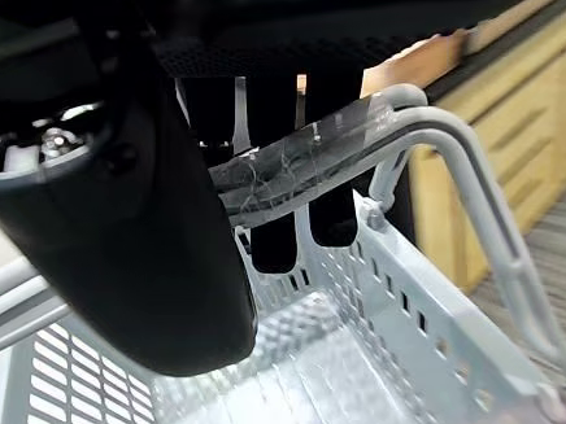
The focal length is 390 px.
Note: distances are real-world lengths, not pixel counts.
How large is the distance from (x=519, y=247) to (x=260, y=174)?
0.334ft

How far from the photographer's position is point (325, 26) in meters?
0.059

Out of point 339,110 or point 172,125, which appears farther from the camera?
point 339,110

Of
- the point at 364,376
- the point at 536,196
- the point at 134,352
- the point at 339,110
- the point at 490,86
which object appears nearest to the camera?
the point at 134,352

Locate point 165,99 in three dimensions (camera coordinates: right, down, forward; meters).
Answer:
(-0.018, -0.017, 0.058)

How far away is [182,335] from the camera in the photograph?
2.83 inches

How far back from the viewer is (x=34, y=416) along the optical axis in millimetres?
236

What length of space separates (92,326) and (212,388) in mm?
357

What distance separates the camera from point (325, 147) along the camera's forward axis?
10.4 cm

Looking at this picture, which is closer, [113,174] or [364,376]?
[113,174]

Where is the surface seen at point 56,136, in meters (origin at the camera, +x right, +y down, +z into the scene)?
(-0.031, -0.010, 0.051)

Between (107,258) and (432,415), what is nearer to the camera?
(107,258)

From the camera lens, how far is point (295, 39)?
0.061m

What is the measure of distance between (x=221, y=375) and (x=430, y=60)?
56.6 centimetres

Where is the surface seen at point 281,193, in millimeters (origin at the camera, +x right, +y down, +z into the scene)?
(-1, -5, 103)

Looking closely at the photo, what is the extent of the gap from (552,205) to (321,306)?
40.68 inches

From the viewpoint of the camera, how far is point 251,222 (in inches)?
4.09

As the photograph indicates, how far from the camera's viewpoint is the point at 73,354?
301 mm

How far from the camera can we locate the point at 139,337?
0.227 feet

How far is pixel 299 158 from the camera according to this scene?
0.102 meters

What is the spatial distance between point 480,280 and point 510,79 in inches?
18.41

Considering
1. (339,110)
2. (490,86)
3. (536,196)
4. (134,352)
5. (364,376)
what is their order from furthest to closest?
(536,196)
(490,86)
(364,376)
(339,110)
(134,352)

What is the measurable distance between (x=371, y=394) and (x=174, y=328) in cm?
32.3
